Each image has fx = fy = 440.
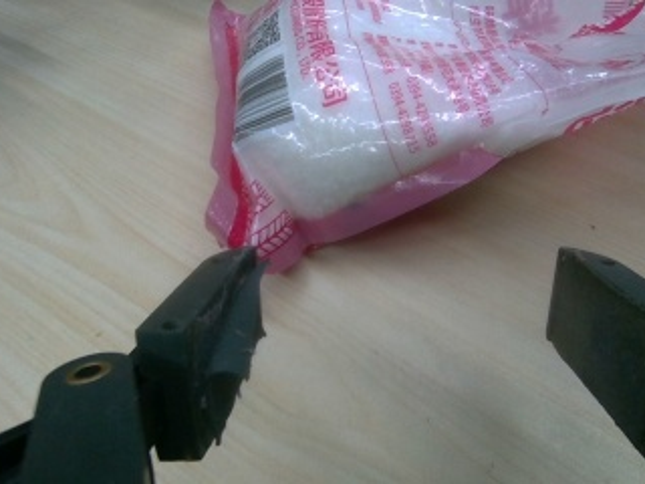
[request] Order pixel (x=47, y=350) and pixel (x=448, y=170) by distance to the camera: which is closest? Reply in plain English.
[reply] Pixel (x=448, y=170) is closer.
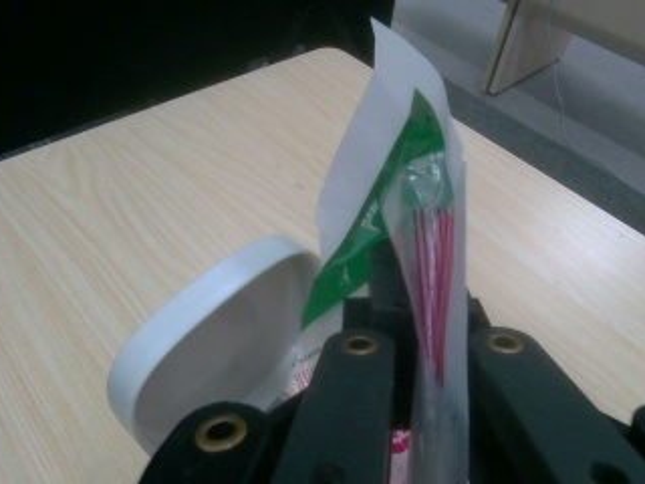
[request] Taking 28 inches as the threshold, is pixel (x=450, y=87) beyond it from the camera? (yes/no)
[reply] Yes
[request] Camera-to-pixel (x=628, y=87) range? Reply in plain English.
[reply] 72.3 inches, roughly.
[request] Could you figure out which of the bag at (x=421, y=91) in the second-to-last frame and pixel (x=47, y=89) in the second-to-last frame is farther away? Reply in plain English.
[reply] Pixel (x=47, y=89) in the second-to-last frame is more distant.
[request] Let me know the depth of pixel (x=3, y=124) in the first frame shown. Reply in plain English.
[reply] 8.6 inches, roughly.
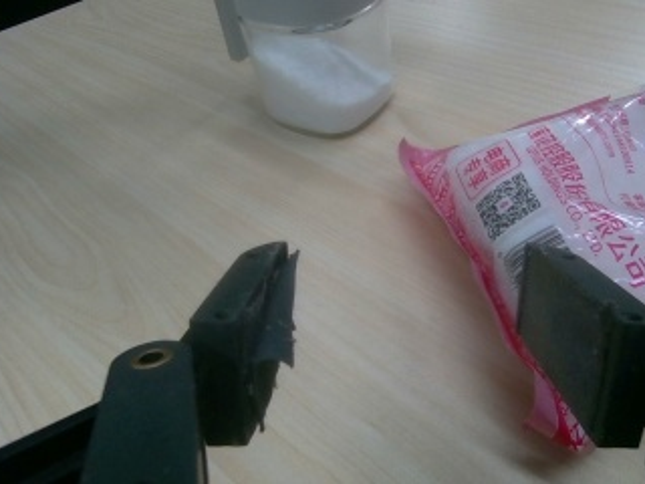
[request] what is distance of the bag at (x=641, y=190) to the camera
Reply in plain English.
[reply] About 5.5 inches.
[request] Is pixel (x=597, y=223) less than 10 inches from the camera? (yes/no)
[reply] Yes
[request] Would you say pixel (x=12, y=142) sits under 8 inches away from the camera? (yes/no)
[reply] No
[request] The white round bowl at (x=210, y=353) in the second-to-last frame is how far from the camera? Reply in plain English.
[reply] 5.0 inches or so.
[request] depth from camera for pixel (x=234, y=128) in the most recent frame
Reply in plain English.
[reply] Depth: 11.6 inches.
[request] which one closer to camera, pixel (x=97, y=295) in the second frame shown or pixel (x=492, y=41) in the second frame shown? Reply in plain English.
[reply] pixel (x=97, y=295) in the second frame shown
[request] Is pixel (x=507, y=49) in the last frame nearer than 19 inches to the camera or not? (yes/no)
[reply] Yes
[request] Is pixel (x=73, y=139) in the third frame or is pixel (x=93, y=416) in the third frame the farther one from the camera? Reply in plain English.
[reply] Pixel (x=73, y=139) in the third frame, I'd say.
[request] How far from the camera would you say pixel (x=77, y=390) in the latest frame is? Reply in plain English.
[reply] It's roughly 7.2 inches from the lens.
